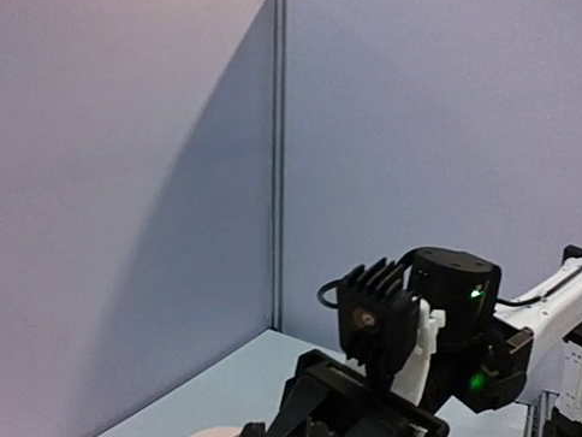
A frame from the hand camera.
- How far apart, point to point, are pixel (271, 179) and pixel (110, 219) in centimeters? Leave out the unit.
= 48.4
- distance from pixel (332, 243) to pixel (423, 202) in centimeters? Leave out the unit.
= 25.9
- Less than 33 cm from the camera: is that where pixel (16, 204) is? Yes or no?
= no
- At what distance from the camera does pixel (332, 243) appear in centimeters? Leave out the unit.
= 101.5
